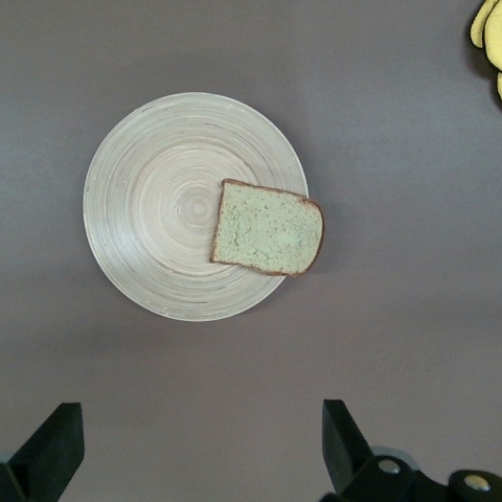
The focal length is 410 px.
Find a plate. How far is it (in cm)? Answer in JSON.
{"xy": [158, 169], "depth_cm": 55.5}
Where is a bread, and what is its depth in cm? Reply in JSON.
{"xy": [270, 229], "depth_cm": 52.7}
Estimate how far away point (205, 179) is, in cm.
55.9
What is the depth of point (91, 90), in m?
0.555
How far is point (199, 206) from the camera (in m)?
0.566
